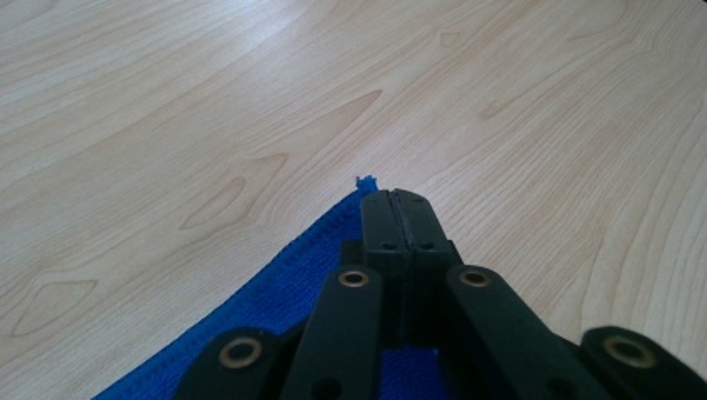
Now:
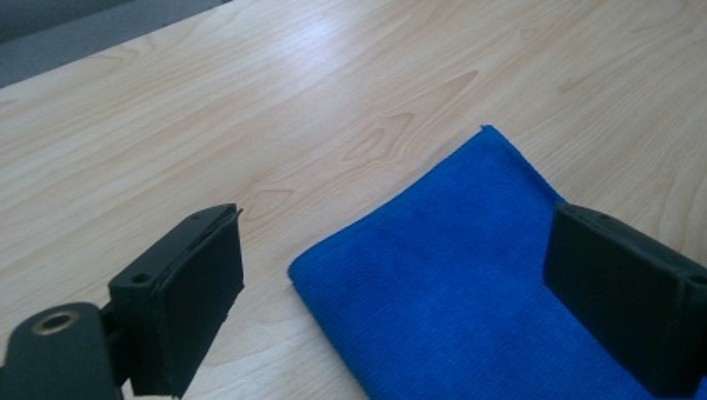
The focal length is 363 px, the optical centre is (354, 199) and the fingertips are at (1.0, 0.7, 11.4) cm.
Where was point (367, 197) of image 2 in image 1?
[206, 287]
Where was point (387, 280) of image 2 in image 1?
out of view
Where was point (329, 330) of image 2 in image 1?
out of view
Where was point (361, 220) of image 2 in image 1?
[177, 339]
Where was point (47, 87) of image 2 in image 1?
out of view
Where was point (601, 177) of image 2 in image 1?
[520, 239]
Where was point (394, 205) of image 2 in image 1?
[222, 314]
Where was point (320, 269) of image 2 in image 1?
out of view
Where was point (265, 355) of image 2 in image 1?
out of view
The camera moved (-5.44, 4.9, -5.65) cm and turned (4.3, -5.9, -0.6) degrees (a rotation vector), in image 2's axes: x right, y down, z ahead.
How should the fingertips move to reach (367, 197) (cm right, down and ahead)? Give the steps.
In image 1: (206, 287)
Lens distortion: small
With the camera's turn undone = (206, 287) rotated by (-4.3, 5.9, 0.6) degrees = (244, 311)
Disparity in x = 244 - 367 = -123 px
Pixels from centre = 244 - 354 = -110 px
Depth = (focal length × move right - pixels from centre × move ahead) / disparity = (363 × (-5.44) - (-110) × (-5.65)) / (-123) = (-1974.72 - 621.5) / (-123) = -2596.22 / (-123) = 21.1 cm
Right of the camera = (x - centre x) × depth / focal length = (367 - 354) × 21.1 / 363 = 0.8 cm
Down from the camera = (y - centre y) × depth / focal length = (197 - 199) × 21.1 / 363 = -0.1 cm
Offset = (right, down, depth) - fingertips = (0.8, -0.1, 21.1) - (1.0, 0.7, 11.4) = (-0.2, -0.8, 9.7) cm
Between the fingers? no
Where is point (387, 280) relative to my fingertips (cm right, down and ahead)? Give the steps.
In image 1: out of view, so can't triangulate
Depth by eye ≈ 17.9 cm
Right of the camera = (x - centre x) × depth / focal length = (387 - 354) × 17.9 / 363 = 1.6 cm
Down from the camera = (y - centre y) × depth / focal length = (280 - 199) × 17.9 / 363 = 4.0 cm
Offset = (right, down, depth) - fingertips = (1.6, 4.0, 17.9) - (1.0, 0.7, 11.4) = (0.6, 3.3, 6.5) cm
Between the fingers? no
